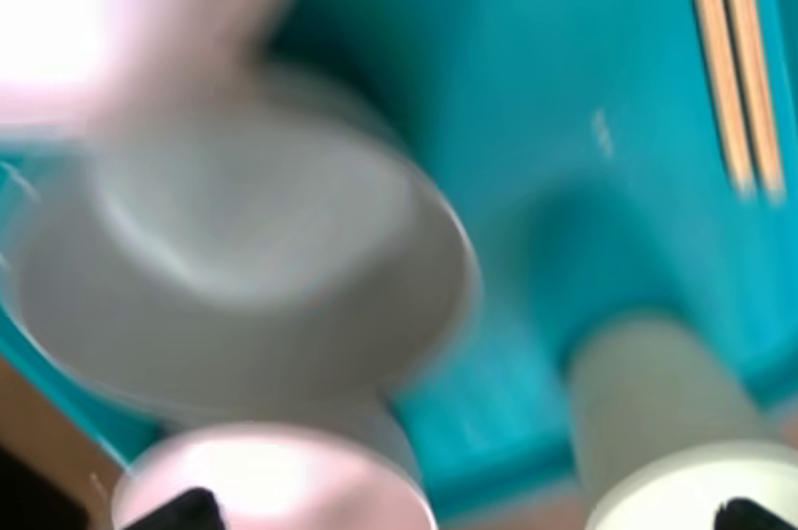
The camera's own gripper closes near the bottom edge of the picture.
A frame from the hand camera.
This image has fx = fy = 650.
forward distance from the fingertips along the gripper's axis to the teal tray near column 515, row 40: 13.8cm
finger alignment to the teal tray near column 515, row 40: 1.4cm to the right / 5.5cm up
